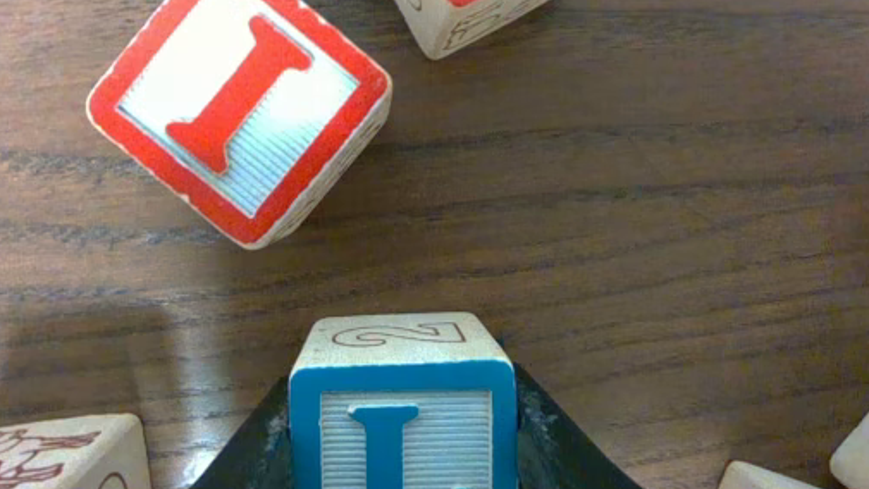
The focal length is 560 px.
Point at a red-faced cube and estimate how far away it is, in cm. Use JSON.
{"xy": [240, 99], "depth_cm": 7.2}
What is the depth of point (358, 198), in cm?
10.4
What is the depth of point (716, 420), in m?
0.11
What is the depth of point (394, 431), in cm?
7.4
